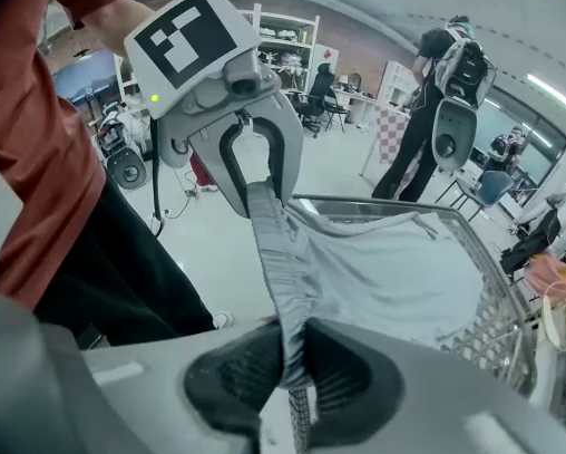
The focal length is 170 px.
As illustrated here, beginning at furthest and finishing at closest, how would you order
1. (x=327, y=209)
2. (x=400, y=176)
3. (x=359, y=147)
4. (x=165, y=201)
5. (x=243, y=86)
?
(x=359, y=147), (x=165, y=201), (x=400, y=176), (x=327, y=209), (x=243, y=86)

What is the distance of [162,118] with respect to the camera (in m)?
0.12

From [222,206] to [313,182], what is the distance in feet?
3.13

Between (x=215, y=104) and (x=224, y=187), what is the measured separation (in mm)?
76

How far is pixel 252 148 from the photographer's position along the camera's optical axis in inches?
85.01

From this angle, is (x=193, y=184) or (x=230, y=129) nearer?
(x=230, y=129)

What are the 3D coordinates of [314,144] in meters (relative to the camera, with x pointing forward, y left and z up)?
(2.431, -0.473, 1.285)

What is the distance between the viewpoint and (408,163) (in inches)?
42.58

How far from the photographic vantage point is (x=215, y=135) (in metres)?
0.14

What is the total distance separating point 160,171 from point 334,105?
10.153 feet

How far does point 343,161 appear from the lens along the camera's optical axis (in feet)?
7.05

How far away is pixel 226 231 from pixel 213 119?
3.773ft

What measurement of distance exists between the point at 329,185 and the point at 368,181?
53.0 cm

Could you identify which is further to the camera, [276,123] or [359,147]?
[359,147]

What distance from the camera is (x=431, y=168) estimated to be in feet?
3.38

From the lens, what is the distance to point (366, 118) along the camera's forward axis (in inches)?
142.91

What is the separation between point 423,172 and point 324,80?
2209mm

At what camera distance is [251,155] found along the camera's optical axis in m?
2.02

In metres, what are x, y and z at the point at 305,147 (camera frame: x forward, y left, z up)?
(2.309, -0.317, 1.157)

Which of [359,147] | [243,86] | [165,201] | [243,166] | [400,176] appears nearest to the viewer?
[243,86]

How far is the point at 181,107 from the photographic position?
118mm

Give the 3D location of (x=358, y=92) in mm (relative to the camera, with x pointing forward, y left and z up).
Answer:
(3303, -1779, 3399)

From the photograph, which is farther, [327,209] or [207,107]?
[327,209]
